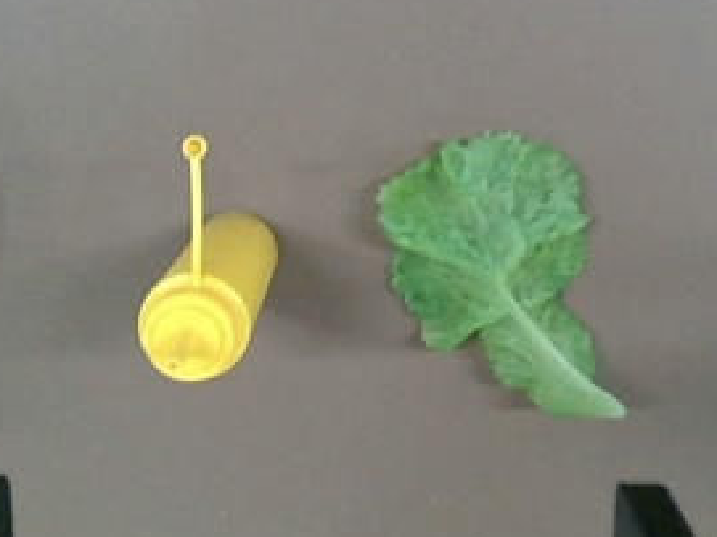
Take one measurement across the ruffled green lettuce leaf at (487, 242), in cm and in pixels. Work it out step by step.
True size ≈ 14.1 cm
Opposite edges: (468, 139), (516, 391)
Size in pixels = √((516 − 468)² + (391 − 139)²) = 257 px
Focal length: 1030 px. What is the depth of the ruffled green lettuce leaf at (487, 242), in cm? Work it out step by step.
Depth = focal length × true size ÷ size in pixels = 1030 × 14.1 ÷ 257 = 56.5 cm
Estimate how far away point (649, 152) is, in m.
0.564
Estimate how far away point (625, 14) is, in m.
0.556
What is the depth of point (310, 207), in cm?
56.7
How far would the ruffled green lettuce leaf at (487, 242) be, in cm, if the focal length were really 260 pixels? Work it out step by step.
Depth = focal length × true size ÷ size in pixels = 260 × 14.1 ÷ 257 = 14.3 cm
